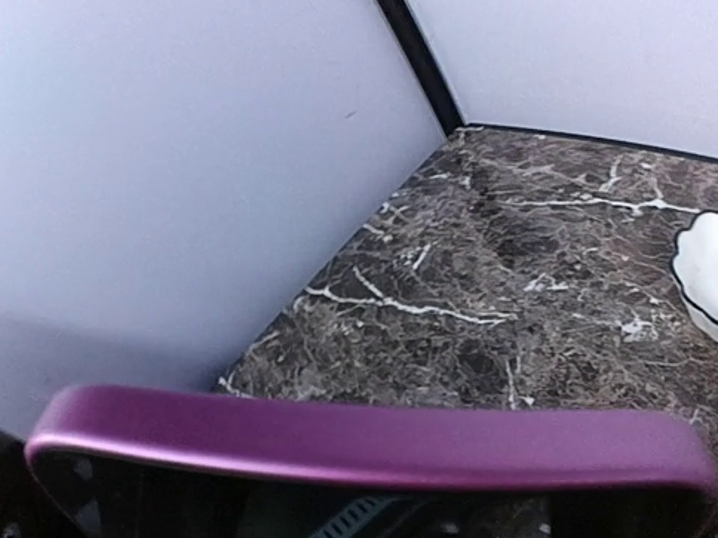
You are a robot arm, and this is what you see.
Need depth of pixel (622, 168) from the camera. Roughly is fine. Around 53 centimeters
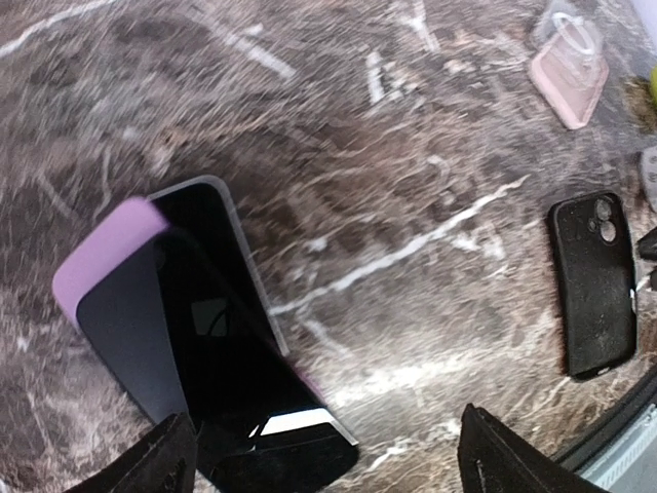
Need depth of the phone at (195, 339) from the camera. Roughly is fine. Around 14 centimeters
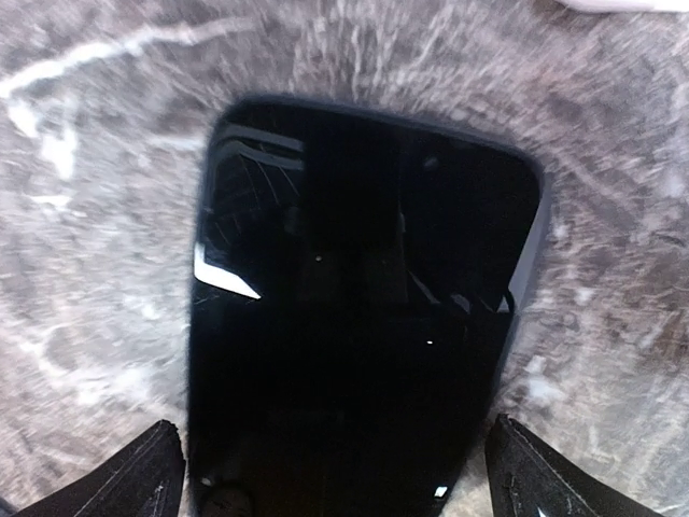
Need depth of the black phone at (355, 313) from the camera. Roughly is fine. Around 9 centimeters
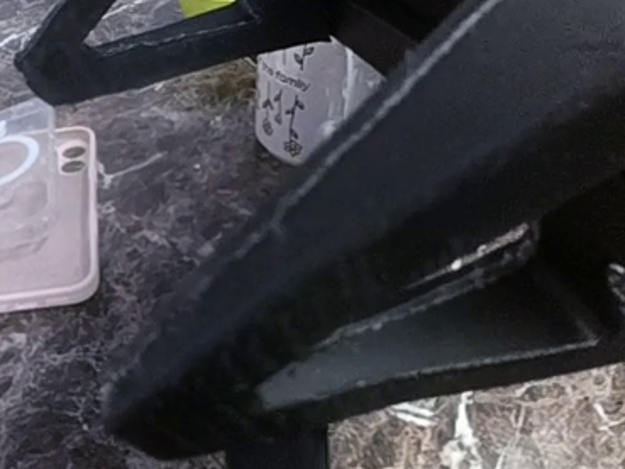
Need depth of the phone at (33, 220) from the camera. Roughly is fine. Around 30 centimeters
